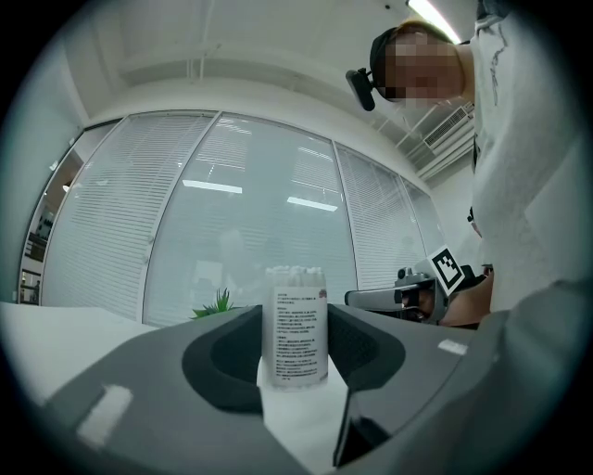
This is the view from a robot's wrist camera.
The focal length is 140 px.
[request] distance camera the spot at (x=237, y=250)
Tell me briefly.
[reply] About 61.1 centimetres.
[request] Find the real distance, not the image one, between the spot at (x=237, y=250) and the spot at (x=353, y=112). Tell me briefly.
[reply] My estimate is 258.0 centimetres.
[request] Estimate how far from the lens the spot at (x=378, y=254) is. Tell me briefly.
[reply] About 89.4 centimetres.
